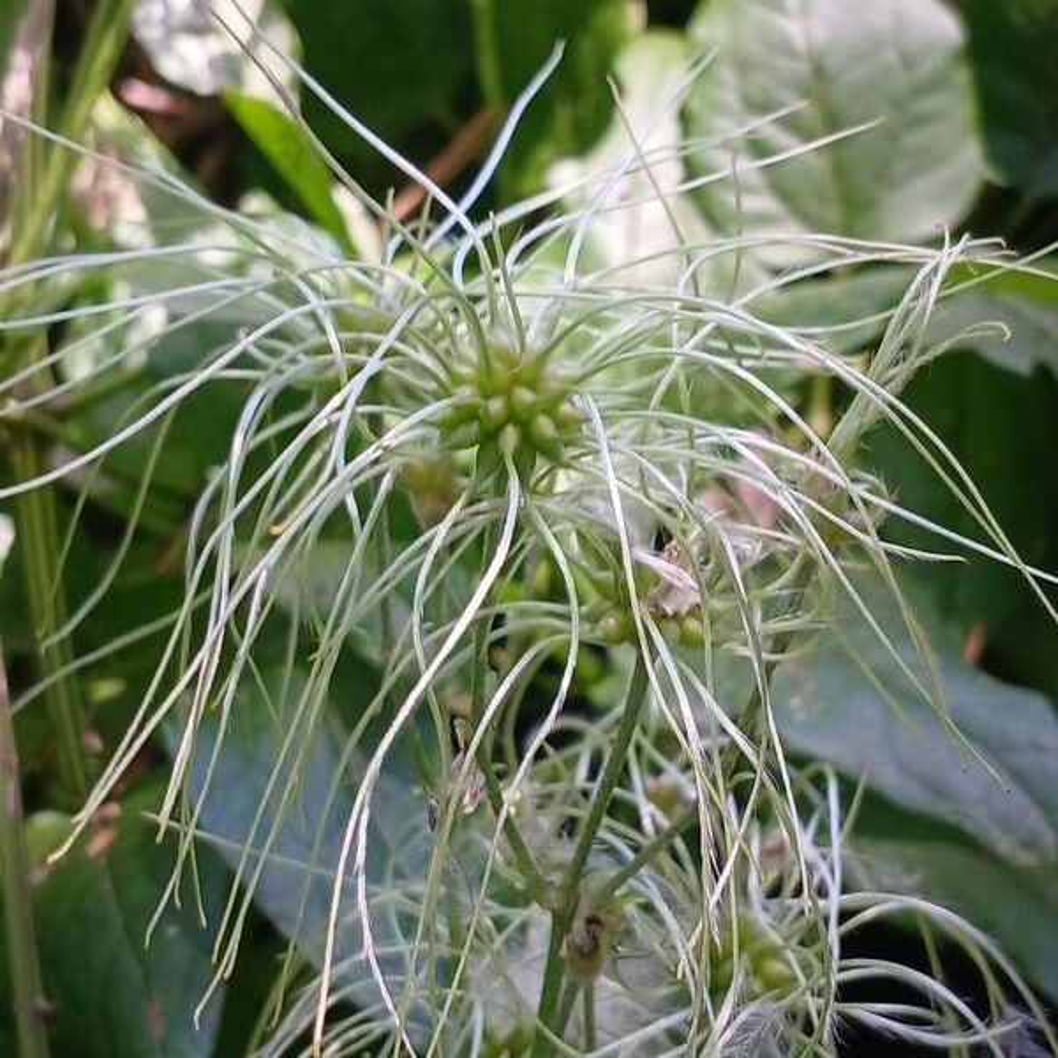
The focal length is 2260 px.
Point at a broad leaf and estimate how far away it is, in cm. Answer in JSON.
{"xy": [305, 820], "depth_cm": 18.0}
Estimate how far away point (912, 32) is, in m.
0.262
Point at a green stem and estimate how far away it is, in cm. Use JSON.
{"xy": [582, 856], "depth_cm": 14.7}
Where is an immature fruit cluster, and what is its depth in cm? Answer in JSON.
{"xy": [508, 409], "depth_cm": 14.6}
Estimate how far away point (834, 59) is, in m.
0.259
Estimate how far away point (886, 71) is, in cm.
26.0
